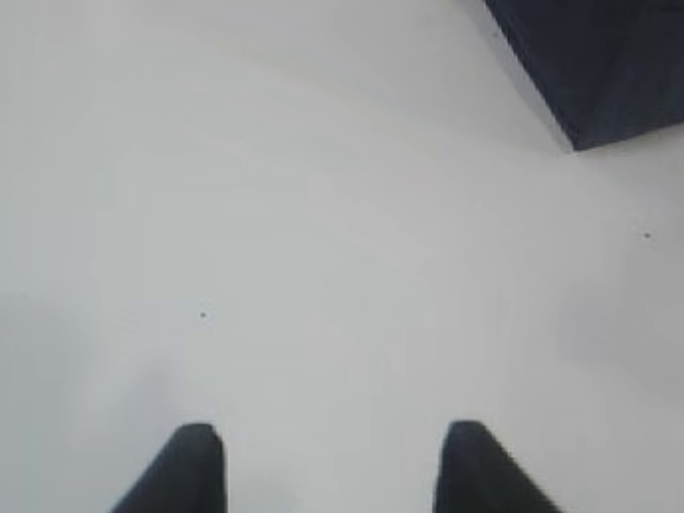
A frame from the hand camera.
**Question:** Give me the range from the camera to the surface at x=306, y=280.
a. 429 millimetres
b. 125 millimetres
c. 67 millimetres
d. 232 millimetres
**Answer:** a

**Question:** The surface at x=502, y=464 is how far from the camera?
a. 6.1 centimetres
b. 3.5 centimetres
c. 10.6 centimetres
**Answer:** c

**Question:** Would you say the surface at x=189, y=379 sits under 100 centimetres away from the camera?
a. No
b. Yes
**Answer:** b

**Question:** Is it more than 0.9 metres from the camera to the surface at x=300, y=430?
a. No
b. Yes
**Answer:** a

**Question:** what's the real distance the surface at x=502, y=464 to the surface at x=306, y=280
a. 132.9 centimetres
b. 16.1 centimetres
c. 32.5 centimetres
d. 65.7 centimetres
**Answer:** c

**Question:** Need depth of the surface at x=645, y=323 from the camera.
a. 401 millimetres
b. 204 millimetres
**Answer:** a

